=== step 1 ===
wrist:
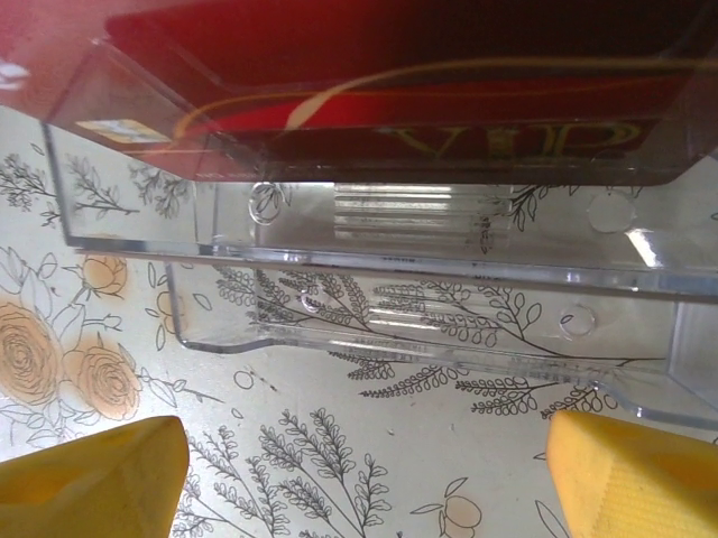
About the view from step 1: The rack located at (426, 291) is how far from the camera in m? I'd estimate 0.105 m.
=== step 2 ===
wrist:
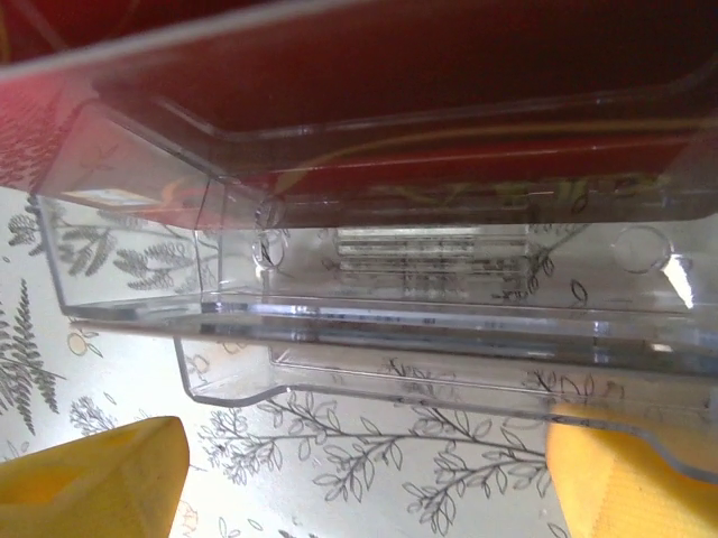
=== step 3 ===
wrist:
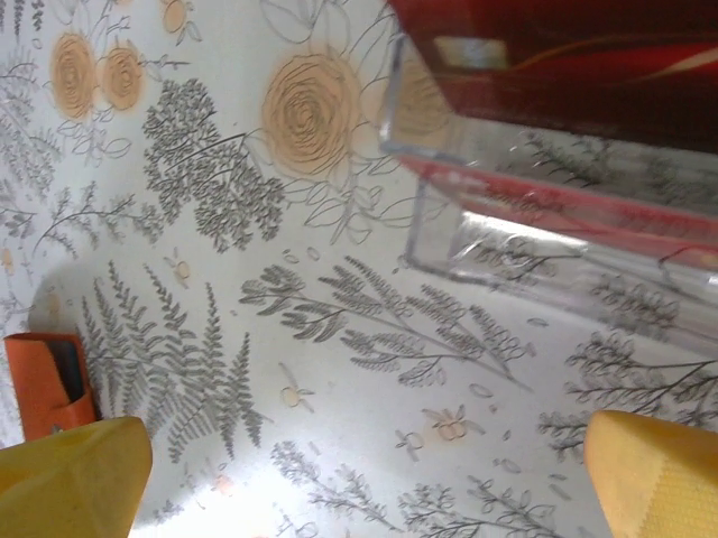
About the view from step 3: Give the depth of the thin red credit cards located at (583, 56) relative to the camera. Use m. Depth: 0.059 m.
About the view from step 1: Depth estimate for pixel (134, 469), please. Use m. Close to 0.074 m.
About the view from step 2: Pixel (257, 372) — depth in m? It's 0.121 m away.
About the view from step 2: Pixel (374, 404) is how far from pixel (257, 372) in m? I'd say 0.034 m.
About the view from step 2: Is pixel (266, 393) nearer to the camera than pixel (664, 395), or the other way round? The nearer one is pixel (664, 395).
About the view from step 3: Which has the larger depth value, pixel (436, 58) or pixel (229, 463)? Pixel (229, 463) is further.
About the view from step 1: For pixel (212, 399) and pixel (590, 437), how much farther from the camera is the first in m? 0.054 m, approximately.
